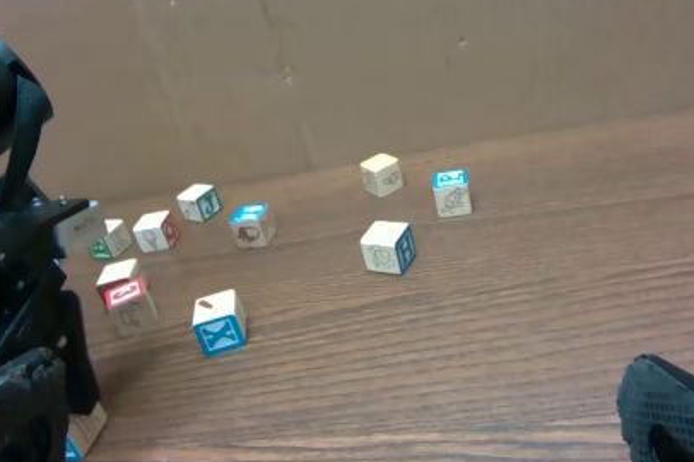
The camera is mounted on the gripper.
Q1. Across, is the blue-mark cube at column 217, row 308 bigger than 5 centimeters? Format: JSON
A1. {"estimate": false}

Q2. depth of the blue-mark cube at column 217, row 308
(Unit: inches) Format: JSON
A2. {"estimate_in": 15.6}

